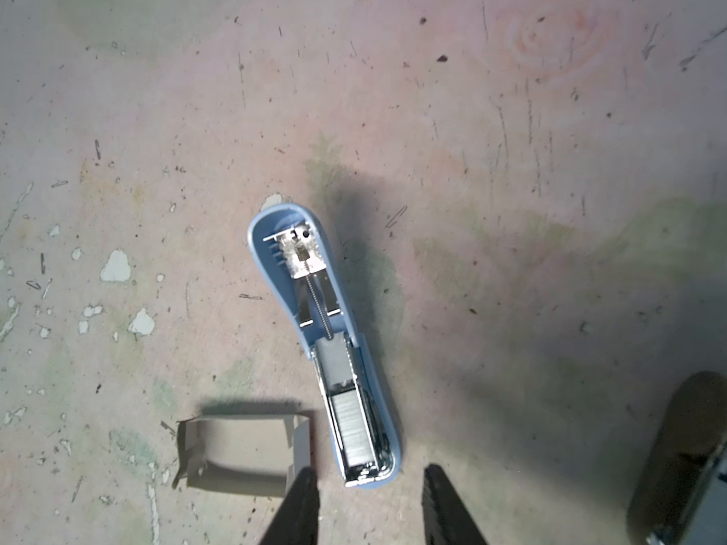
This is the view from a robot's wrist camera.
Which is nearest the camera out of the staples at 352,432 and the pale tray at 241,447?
staples
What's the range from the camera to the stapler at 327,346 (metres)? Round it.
0.15
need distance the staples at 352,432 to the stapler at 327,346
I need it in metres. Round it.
0.03
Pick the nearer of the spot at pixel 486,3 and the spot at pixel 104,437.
spot at pixel 486,3
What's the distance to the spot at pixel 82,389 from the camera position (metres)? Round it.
0.20
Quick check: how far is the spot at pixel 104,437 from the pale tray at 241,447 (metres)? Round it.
0.09
